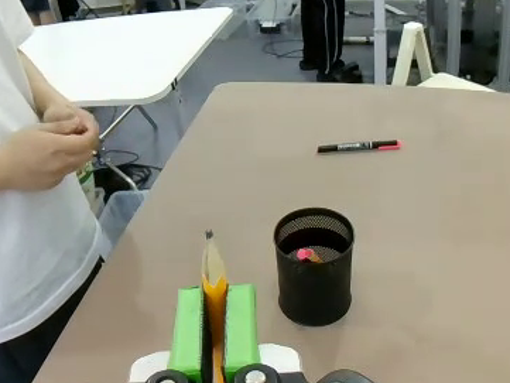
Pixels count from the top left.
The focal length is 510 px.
width (the pen holder at (x=314, y=289)) - 7.4 centimetres
estimated depth of the pen holder at (x=314, y=289) - 50.0 centimetres
longest extent of the pen holder at (x=314, y=289) - 12.7 centimetres
